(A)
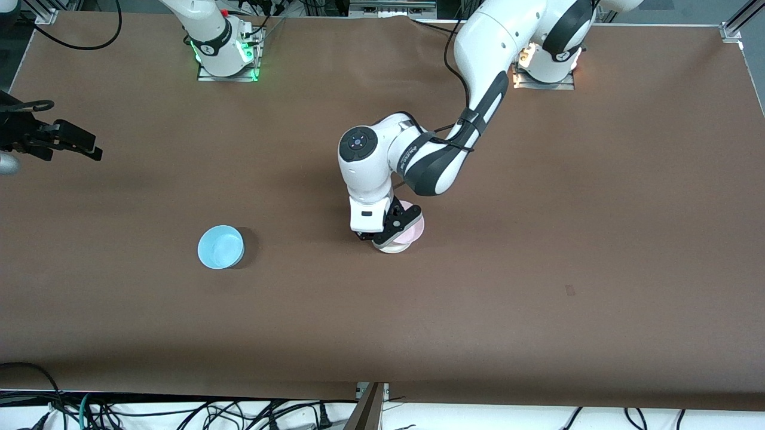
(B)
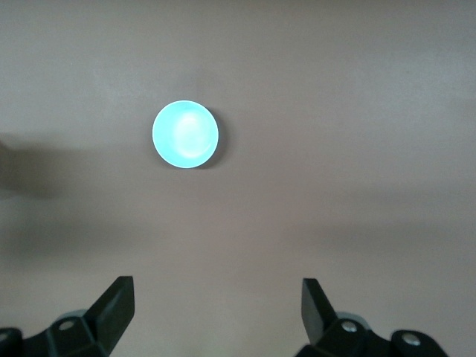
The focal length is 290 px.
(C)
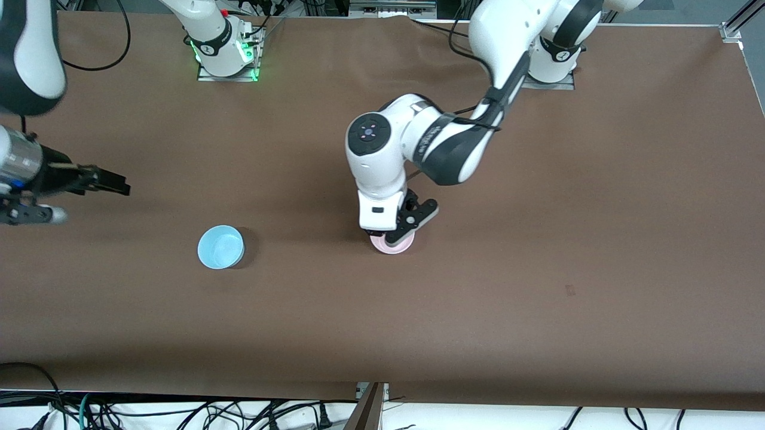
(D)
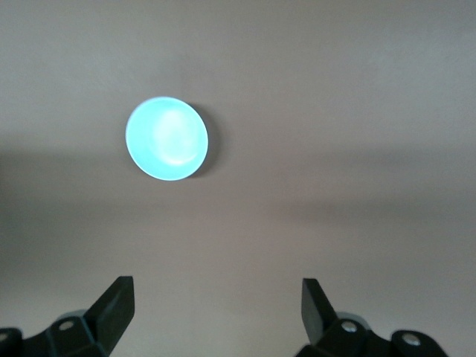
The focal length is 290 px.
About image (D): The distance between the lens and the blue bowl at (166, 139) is 446 mm.
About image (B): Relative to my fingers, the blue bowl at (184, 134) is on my left.
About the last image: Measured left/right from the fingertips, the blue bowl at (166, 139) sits 101 mm to the left.
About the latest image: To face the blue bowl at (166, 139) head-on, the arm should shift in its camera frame up.
